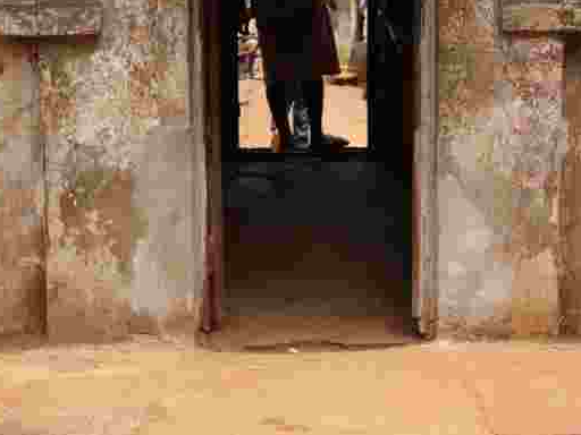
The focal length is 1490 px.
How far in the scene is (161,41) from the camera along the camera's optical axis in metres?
6.22

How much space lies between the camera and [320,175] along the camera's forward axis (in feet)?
33.1

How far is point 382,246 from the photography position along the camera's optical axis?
8.09m

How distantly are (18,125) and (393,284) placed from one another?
2084mm

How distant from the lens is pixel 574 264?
641cm

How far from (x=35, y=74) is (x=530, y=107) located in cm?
208

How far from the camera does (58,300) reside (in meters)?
6.36

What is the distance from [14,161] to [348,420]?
187 cm

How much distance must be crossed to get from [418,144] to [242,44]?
1534 centimetres

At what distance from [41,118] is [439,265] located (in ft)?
5.86

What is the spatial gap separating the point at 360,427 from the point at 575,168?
1.62m

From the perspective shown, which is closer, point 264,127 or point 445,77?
point 445,77

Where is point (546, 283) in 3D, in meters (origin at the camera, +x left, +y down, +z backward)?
(-1.09, 0.28, -6.34)

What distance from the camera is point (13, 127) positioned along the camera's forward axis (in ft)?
20.7

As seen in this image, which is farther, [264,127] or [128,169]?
[264,127]

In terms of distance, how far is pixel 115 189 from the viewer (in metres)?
6.30

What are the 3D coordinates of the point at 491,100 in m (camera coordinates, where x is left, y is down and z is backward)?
(-0.85, -0.49, -6.23)

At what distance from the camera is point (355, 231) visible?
8.44 metres

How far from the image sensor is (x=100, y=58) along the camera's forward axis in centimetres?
623

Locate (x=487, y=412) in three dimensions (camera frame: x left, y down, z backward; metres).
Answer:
(-0.74, 0.73, -5.59)
